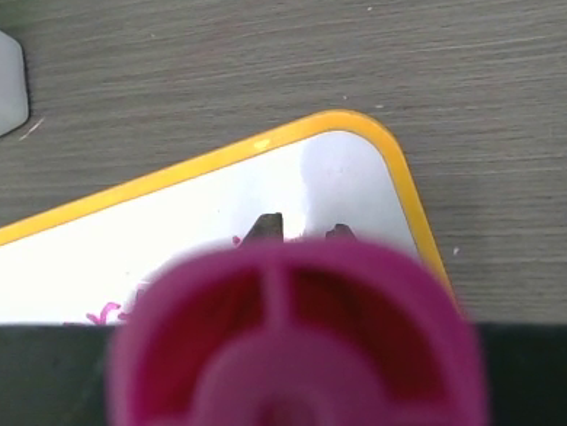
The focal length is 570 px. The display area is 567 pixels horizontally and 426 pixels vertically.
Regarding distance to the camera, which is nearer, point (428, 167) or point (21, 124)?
point (428, 167)

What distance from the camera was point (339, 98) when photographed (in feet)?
1.062

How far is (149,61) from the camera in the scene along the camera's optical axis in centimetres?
38.4

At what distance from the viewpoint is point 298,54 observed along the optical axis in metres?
0.340

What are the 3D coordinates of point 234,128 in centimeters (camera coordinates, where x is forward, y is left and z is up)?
(34.6, 2.9, 5.2)

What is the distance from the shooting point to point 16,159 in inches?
16.25

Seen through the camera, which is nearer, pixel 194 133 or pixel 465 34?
pixel 465 34

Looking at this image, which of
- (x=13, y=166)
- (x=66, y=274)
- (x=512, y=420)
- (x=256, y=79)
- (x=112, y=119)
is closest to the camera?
(x=512, y=420)

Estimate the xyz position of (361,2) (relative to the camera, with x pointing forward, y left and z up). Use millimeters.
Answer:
(330, -47, 126)

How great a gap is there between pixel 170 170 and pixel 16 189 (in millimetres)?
269

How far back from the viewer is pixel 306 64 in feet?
1.104

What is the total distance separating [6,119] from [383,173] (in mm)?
329

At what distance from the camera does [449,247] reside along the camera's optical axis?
0.283m

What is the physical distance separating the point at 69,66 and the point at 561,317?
0.358m

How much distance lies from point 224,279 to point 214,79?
32.2cm

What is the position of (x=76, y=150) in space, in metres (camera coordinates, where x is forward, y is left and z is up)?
(0.392, 0.141, 0.043)

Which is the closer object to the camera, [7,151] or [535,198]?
[535,198]

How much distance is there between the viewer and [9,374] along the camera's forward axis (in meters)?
0.047

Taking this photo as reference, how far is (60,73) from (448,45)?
276 mm

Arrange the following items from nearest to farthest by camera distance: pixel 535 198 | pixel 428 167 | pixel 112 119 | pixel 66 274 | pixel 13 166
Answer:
1. pixel 66 274
2. pixel 535 198
3. pixel 428 167
4. pixel 112 119
5. pixel 13 166

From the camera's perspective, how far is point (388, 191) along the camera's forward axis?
0.169m

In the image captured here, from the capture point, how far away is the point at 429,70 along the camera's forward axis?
305 millimetres

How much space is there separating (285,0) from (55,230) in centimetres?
22.1
